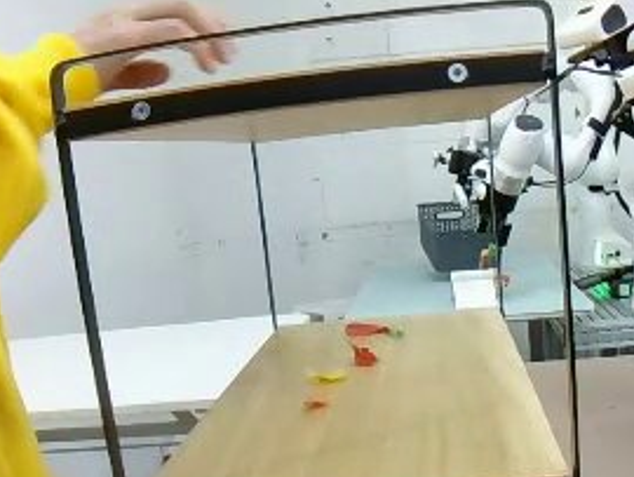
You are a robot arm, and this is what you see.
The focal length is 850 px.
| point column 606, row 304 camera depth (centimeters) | 221.6 |
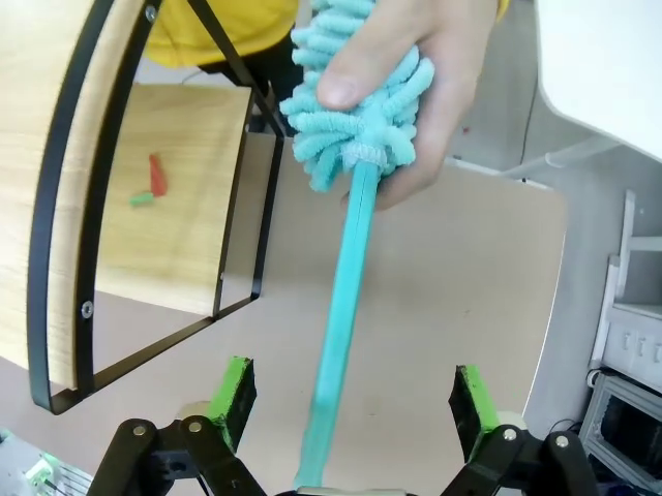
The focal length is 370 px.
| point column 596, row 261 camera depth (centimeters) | 130.3 |
